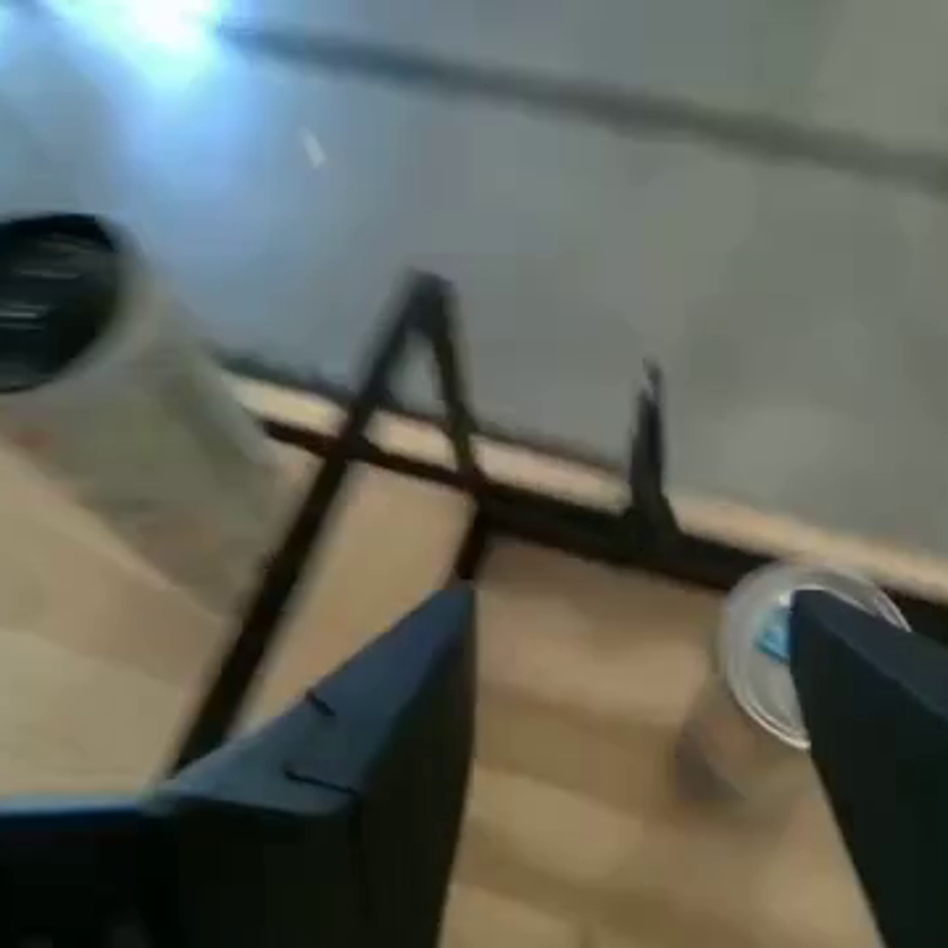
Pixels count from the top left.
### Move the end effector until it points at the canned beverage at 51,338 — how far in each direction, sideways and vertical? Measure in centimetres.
Left 13.5 cm, up 1.6 cm

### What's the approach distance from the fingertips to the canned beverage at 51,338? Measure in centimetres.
Around 10.4 cm

